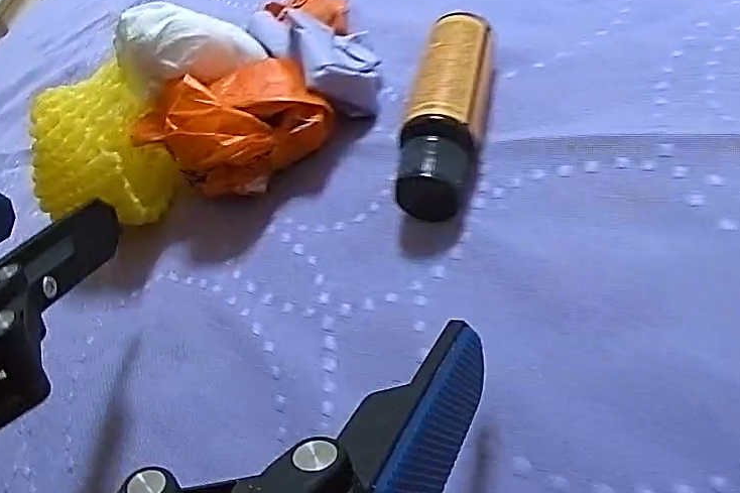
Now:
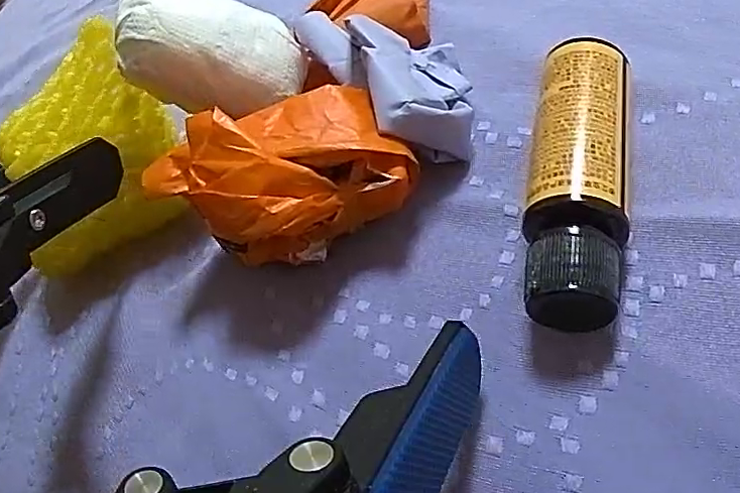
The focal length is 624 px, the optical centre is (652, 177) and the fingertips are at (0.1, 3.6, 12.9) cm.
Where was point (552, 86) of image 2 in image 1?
[429, 46]
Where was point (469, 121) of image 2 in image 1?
[376, 84]
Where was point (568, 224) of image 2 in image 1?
[427, 135]
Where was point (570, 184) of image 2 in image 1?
[432, 107]
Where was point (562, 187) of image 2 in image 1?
[425, 109]
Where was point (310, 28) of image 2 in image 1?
[258, 23]
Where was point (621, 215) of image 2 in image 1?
[469, 131]
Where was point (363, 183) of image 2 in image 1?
[292, 127]
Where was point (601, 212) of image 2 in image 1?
[454, 128]
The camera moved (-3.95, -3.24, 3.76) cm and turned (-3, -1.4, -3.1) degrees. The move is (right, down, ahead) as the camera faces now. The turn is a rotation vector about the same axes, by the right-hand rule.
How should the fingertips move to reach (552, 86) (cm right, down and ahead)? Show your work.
In image 1: (429, 46)
Lens distortion: too large to triangulate
Estimated depth ≈ 15.0 cm
Right of the camera = (x − centre x) × depth / focal length = (552 − 652) × 15.0 / 624 = -2.4 cm
Down from the camera = (y − centre y) × depth / focal length = (86 − 177) × 15.0 / 624 = -2.2 cm
From the fingertips = (right, down, depth) − fingertips = (-2.4, -2.2, 15.0) − (0.1, 3.6, 12.9) = (-2.5, -5.8, 2.1) cm
Between the fingers? no
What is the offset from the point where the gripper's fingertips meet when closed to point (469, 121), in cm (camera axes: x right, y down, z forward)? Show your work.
In image 1: (376, 84)
Lens distortion: too large to triangulate
Estimated depth ≈ 15.5 cm
Right of the camera ≈ -4.7 cm
Down from the camera ≈ -1.4 cm
From the fingertips = (right, down, depth) − fingertips = (-4.7, -1.4, 15.5) − (0.1, 3.6, 12.9) = (-4.8, -5.0, 2.6) cm
Between the fingers? no
